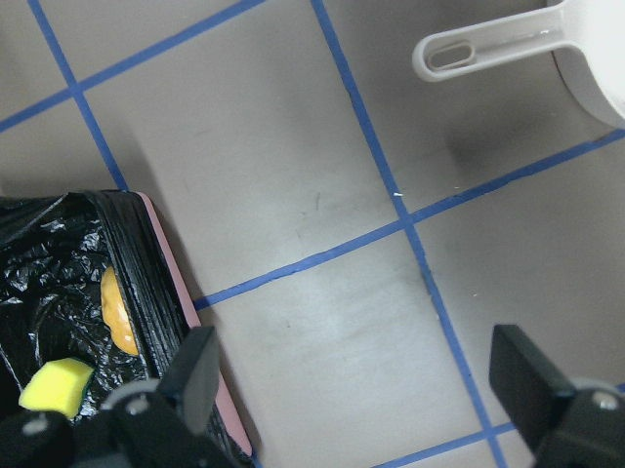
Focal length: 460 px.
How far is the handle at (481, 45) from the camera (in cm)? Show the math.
Physical span ≈ 13.0 cm
Edges: (413, 63), (563, 24)
Span in the image = √((563 - 413)² + (63 - 24)²) = 155 px
Distance = focal length · physical span / span in the image = 460 · 13.0 / 155 = 38.6 cm
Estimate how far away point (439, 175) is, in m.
0.415
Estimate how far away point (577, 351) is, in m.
0.441
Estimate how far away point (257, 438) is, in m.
0.471
